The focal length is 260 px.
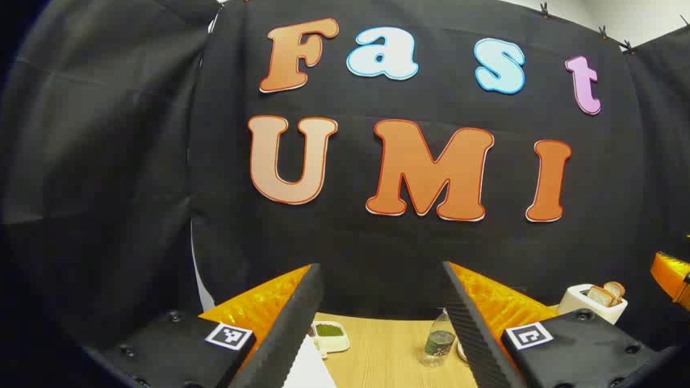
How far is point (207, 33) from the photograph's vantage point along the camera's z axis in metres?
0.822

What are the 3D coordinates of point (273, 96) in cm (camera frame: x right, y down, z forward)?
(-25.7, -37.4, 81.4)

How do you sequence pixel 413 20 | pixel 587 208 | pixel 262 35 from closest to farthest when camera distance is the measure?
pixel 587 208
pixel 413 20
pixel 262 35

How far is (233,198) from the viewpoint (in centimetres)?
92.1

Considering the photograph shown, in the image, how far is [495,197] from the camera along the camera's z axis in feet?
2.130

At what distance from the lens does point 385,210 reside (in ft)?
2.391

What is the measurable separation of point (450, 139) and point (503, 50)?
40.7 cm

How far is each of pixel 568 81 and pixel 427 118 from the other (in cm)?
54.4

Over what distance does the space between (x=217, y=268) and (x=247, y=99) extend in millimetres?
786

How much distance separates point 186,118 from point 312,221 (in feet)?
2.264

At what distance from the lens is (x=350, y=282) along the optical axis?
0.794 meters

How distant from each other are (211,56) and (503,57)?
44.67 inches

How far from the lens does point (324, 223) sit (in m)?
0.797

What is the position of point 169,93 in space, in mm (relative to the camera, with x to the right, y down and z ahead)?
(-669, -383, 727)

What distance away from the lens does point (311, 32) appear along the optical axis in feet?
2.464

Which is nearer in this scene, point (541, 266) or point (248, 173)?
point (541, 266)

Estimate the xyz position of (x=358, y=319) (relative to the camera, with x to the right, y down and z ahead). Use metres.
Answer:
(0.029, 0.447, 0.718)

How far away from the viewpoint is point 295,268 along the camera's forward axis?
2.803 ft

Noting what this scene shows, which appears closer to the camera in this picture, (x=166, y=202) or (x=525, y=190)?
(x=525, y=190)

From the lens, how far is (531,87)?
1.901ft

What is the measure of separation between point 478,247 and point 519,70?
0.648m

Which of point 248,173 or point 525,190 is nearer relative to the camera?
point 525,190

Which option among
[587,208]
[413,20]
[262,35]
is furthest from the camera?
[262,35]
